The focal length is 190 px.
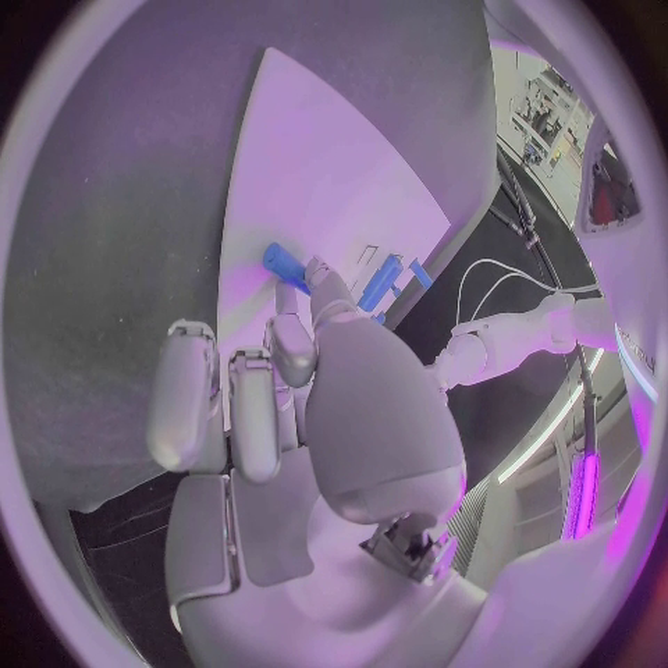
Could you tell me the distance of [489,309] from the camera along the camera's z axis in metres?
0.580

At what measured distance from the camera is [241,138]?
5.8 centimetres

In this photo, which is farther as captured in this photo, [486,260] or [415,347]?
[415,347]

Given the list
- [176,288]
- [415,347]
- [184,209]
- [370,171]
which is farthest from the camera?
[415,347]

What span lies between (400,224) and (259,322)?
0.165 m

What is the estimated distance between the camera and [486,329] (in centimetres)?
33.1

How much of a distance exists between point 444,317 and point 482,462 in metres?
0.793

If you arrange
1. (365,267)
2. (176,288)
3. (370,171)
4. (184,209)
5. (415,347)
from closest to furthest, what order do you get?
(184,209) < (176,288) < (370,171) < (365,267) < (415,347)

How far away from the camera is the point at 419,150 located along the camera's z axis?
119 mm

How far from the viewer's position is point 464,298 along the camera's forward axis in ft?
2.078

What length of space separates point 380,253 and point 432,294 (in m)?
0.676

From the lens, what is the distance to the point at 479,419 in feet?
2.532

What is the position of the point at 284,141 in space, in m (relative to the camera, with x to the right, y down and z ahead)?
(-0.020, -0.070, 0.068)

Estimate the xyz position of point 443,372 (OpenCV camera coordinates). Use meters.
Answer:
(0.252, 0.069, 0.360)

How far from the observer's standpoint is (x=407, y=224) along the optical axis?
0.193 meters

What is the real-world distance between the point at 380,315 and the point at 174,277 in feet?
1.135

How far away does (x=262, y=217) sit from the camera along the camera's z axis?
3.57 inches

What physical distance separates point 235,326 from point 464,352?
407mm

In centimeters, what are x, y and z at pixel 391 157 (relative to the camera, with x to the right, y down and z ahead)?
(4.7, -10.2, 11.0)

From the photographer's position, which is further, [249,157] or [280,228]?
[280,228]

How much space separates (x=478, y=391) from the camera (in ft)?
2.492

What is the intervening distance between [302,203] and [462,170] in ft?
0.811

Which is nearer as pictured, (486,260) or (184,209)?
(184,209)
